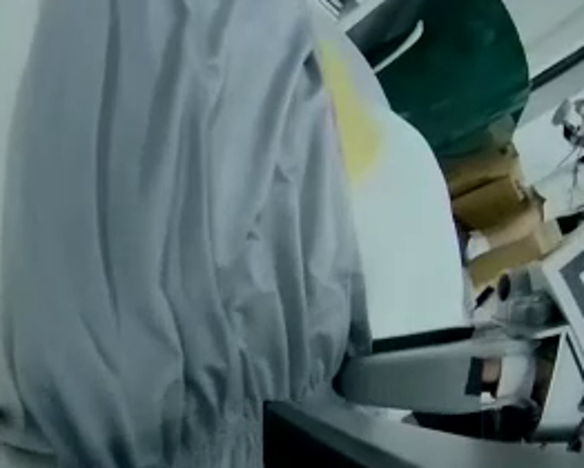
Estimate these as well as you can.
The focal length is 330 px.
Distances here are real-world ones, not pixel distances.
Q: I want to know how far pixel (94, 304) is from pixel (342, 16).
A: approx. 116.8 centimetres
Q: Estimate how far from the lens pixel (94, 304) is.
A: approx. 8.7 centimetres
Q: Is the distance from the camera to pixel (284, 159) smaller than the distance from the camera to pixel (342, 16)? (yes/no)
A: yes
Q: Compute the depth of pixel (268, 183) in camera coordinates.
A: approx. 14.6 centimetres
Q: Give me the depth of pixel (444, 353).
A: approx. 17.2 centimetres
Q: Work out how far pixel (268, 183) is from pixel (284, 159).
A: approx. 1.9 centimetres
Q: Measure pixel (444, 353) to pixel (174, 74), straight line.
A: approx. 17.7 centimetres
